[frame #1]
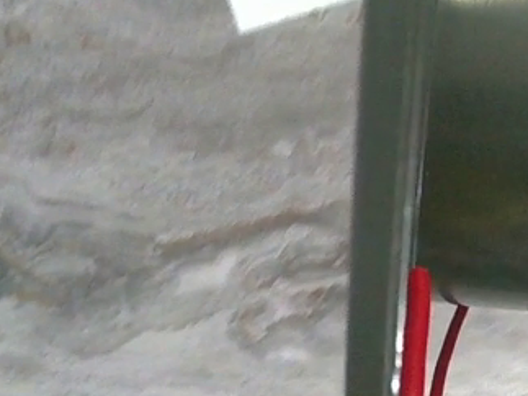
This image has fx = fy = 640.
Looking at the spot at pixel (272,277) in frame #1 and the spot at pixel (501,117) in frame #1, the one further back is the spot at pixel (272,277) in frame #1.
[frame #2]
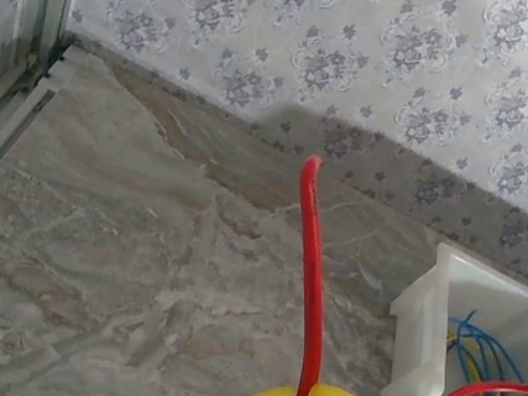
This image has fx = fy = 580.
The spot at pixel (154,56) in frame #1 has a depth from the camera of 39.3 cm.
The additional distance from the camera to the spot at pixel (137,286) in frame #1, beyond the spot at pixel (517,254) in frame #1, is 26.4 cm.
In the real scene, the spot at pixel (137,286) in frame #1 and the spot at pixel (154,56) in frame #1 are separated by 13.4 cm, point to point.
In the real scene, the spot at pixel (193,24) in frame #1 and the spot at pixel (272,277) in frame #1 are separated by 15.6 cm, point to point.
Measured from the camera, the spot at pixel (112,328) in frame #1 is 36.2 cm away.
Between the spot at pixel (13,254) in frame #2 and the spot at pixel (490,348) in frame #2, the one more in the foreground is the spot at pixel (13,254) in frame #2.
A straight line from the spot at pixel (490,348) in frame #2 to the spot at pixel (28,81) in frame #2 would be 49.3 cm long.
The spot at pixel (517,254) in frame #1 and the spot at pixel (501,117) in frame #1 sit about 2.4 cm from each other.
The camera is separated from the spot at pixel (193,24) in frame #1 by 39.5 cm.
